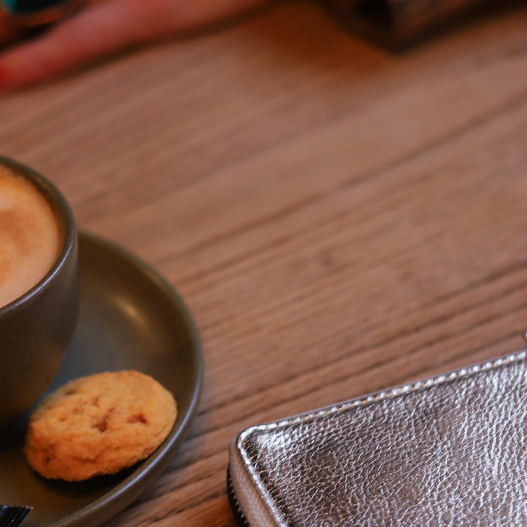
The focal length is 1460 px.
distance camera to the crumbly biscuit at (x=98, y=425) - 433mm.
